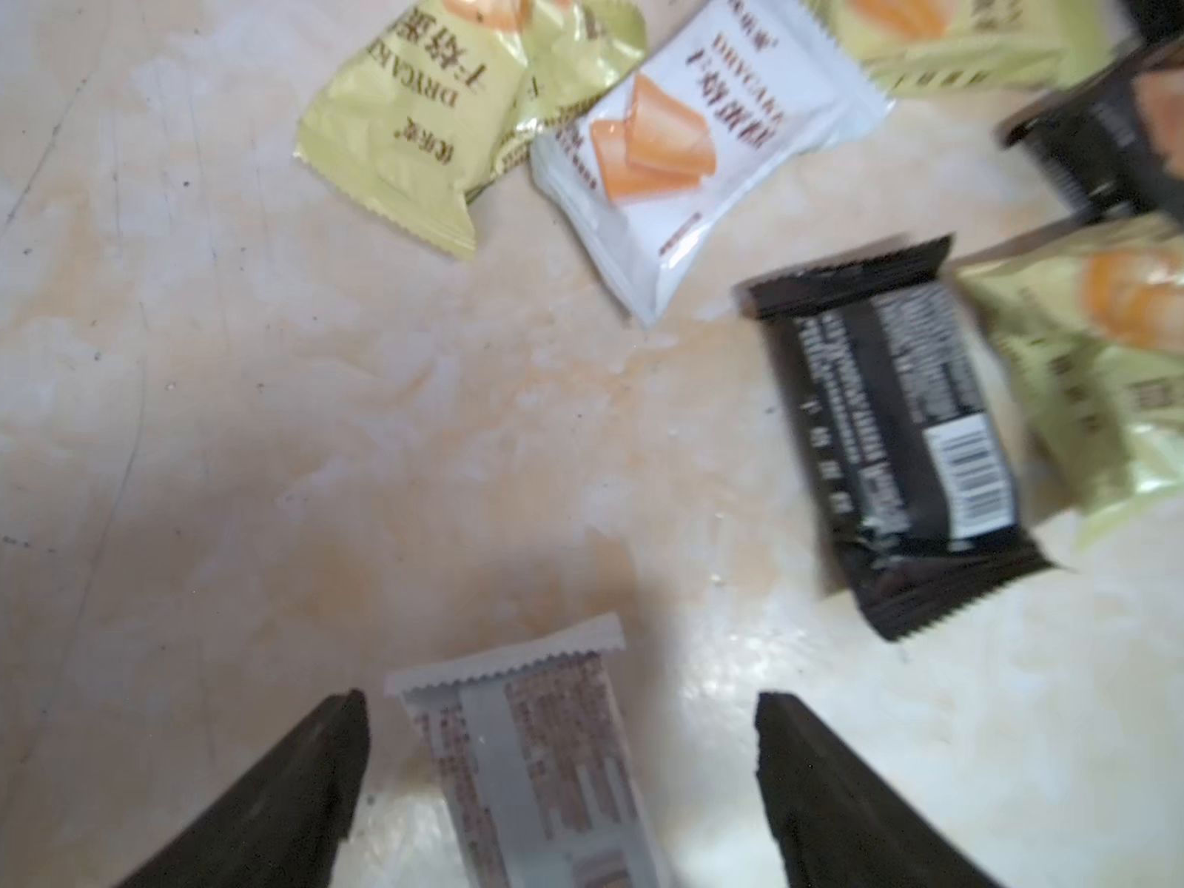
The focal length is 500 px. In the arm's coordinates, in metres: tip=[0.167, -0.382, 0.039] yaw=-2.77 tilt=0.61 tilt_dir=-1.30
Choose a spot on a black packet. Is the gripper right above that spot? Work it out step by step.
Black packet: pixel (916, 494)
Spot straight below the gripper: (548, 668)
Offset right in the image ≈ 0.090 m
Offset up in the image ≈ 0.040 m
Image right, in the arm's axes = (cos(yaw), sin(yaw)) = (cos(-2.77), sin(-2.77)) = (-0.932, -0.363)
Image up, in the arm's axes = (-sin(yaw), cos(yaw)) = (0.363, -0.932)
Move = offset right * image right + offset up * image up = 0.090 * (-0.932, -0.363) + 0.040 * (0.363, -0.932) = (-0.069, -0.070) m
Goal = tip + move = (0.167, -0.382) + (-0.069, -0.070) = (0.098, -0.452) m
Length of the move = sqrt((-0.069)^2 + (-0.070)^2) = 0.098 m
Lined up (within 0.02 m)? 0.098 >= 0.02, so no
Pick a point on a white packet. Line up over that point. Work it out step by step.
White packet: pixel (749, 94)
Spot straight below the gripper: (548, 668)
Offset right in the image ≈ 0.052 m
Offset up in the image ≈ 0.138 m
Image right, in the arm's axes = (cos(yaw), sin(yaw)) = (cos(-2.77), sin(-2.77)) = (-0.932, -0.363)
Image up, in the arm's axes = (-sin(yaw), cos(yaw)) = (0.363, -0.932)
Move = offset right * image right + offset up * image up = 0.052 * (-0.932, -0.363) + 0.138 * (0.363, -0.932) = (0.002, -0.147) m
Goal = tip + move = (0.167, -0.382) + (0.002, -0.147) = (0.169, -0.529) m
Length of the move = sqrt(0.002^2 + (-0.147)^2) = 0.147 m
Already lined up (within 0.02 m)? 0.147 >= 0.02, so no
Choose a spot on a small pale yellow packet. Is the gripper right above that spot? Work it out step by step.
Small pale yellow packet: pixel (1123, 334)
Spot straight below the gripper: (548, 668)
Offset right in the image ≈ 0.133 m
Offset up in the image ≈ 0.075 m
Image right, in the arm's axes = (cos(yaw), sin(yaw)) = (cos(-2.77), sin(-2.77)) = (-0.932, -0.363)
Image up, in the arm's axes = (-sin(yaw), cos(yaw)) = (0.363, -0.932)
Move = offset right * image right + offset up * image up = 0.133 * (-0.932, -0.363) + 0.075 * (0.363, -0.932) = (-0.097, -0.118) m
Goal = tip + move = (0.167, -0.382) + (-0.097, -0.118) = (0.070, -0.500) m
Length of the move = sqrt((-0.097)^2 + (-0.118)^2) = 0.153 m
Lined up (within 0.02 m)? 0.153 >= 0.02, so no
